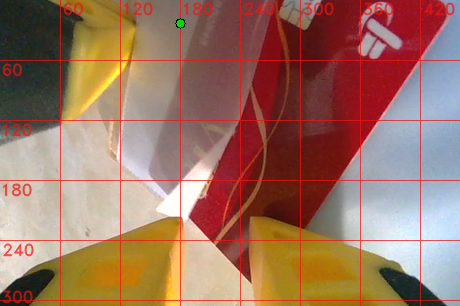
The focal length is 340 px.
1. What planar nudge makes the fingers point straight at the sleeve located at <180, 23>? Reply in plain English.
The lateral and vertical move bringing the gripper in line with the sleeve located at <180, 23> is 1.1 centimeters to the left and 4.9 centimeters up.
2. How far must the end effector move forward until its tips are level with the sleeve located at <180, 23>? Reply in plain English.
Ignoring sideways offset, the sleeve located at <180, 23> is ahead of the fingertips along the approach axis by 4.0 centimeters.
